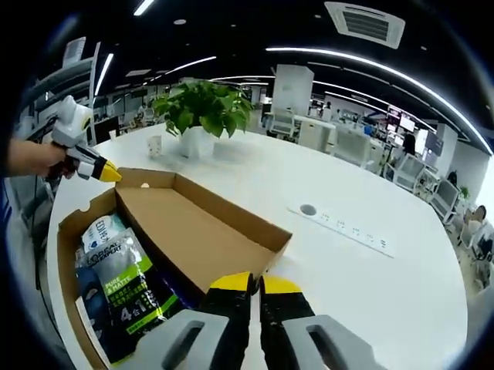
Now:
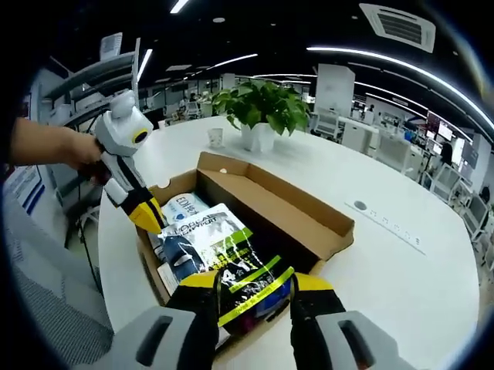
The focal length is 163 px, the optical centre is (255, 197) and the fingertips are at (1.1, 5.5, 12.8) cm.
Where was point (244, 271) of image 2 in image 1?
[140, 311]
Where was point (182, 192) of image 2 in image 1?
[103, 214]
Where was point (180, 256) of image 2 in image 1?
[89, 289]
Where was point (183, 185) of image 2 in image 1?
[103, 207]
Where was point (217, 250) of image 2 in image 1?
[118, 285]
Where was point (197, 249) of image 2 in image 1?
[102, 282]
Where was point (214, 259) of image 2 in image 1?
[114, 295]
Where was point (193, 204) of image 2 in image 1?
[107, 229]
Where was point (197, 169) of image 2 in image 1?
[114, 188]
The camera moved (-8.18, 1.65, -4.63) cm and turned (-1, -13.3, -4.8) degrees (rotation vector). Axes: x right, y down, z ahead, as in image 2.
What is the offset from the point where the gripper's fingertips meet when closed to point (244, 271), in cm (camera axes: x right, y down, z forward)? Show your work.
Same point in image 1: (140, 311)
Lens distortion: too large to triangulate
Depth ≈ 17.0 cm
Right of the camera ≈ -1.2 cm
Down from the camera ≈ 8.3 cm
Offset = (right, down, depth) − fingertips = (-1.2, 8.3, 17.0) − (1.1, 5.5, 12.8) = (-2.3, 2.8, 4.2) cm
Between the fingers? no
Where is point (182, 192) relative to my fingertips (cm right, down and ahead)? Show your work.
Same point in image 1: (103, 214)
Lens distortion: too large to triangulate
Depth ≈ 31.6 cm
Right of the camera ≈ -15.1 cm
Down from the camera ≈ -1.1 cm
Offset = (right, down, depth) − fingertips = (-15.1, -1.1, 31.6) − (1.1, 5.5, 12.8) = (-16.2, -6.6, 18.8) cm
Between the fingers? no
